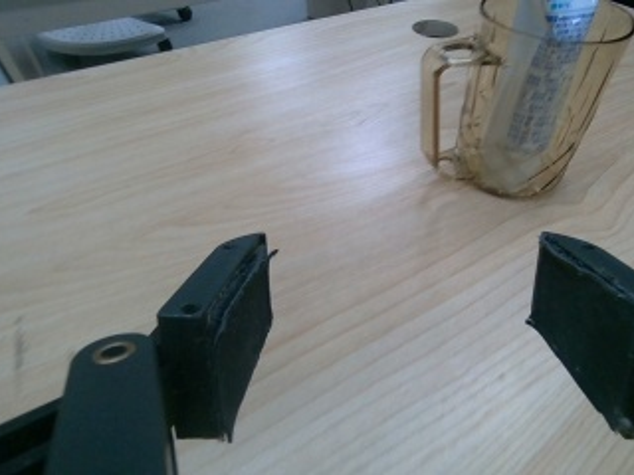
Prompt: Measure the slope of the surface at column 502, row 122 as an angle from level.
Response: About 89 deg.

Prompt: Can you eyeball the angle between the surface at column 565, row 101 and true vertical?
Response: About 0 deg.

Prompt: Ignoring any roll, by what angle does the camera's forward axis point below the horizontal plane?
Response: About 47 deg.

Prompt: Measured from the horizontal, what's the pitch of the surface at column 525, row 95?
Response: About 90 deg.

